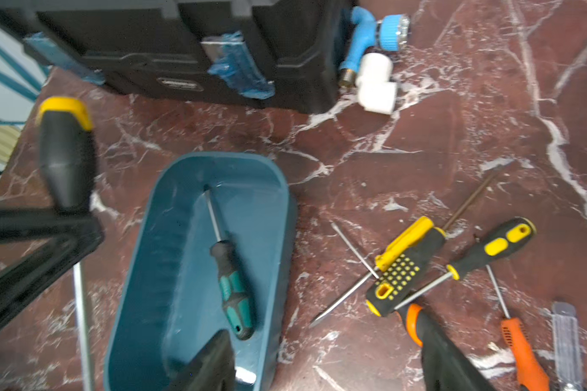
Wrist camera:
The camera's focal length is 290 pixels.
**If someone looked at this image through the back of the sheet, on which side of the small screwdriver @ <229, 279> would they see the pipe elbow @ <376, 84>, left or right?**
left

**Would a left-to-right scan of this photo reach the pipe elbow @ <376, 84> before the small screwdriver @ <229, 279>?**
no

